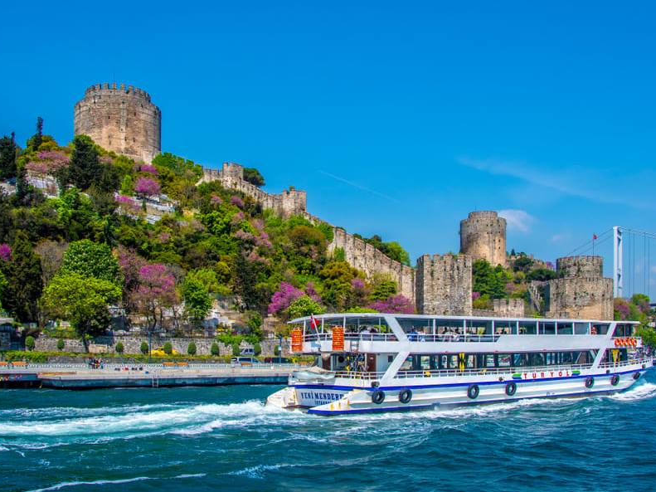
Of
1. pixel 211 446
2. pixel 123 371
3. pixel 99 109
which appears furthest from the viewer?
pixel 99 109

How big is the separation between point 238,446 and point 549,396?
57.5 ft

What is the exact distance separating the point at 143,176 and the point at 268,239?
1450cm

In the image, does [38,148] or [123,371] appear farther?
[38,148]

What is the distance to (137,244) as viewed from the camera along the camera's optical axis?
5768 cm

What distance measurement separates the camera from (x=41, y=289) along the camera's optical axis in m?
48.3

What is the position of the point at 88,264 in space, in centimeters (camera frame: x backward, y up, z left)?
(-4855, -118, 1546)

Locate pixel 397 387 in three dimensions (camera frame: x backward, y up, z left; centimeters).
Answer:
(-2876, -538, -266)

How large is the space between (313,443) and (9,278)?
30398 millimetres

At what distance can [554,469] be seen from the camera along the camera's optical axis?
20.5 m

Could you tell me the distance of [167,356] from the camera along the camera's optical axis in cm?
4639

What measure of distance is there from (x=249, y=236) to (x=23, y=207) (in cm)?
1813

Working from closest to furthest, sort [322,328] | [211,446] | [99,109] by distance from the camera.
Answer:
[211,446] < [322,328] < [99,109]

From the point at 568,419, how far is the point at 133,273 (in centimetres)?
3273

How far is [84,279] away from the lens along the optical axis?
150 feet

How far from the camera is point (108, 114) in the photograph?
7870 cm

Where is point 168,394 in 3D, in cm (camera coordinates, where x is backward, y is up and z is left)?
(-3540, -698, 749)

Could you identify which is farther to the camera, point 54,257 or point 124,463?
point 54,257

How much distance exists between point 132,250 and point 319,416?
1293 inches

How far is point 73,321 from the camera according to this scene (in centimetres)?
4452

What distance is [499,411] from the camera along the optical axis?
3038 cm

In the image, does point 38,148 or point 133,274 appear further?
point 38,148

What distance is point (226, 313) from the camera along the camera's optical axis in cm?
5637
